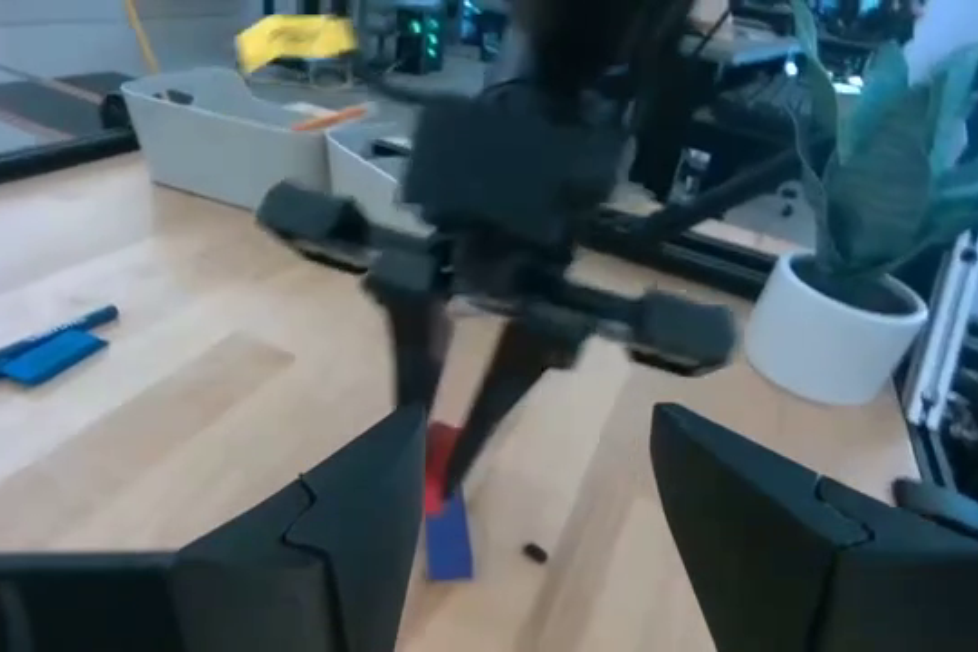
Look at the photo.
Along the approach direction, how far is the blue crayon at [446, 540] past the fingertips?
That'd be 11.7 centimeters.
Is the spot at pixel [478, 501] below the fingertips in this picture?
Yes.
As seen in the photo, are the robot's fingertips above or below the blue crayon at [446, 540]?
In the photo, the robot's fingertips are above the blue crayon at [446, 540].
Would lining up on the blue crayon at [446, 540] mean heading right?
No
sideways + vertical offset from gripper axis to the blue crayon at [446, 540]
Move 2.9 centimeters to the left and 12.1 centimeters down.
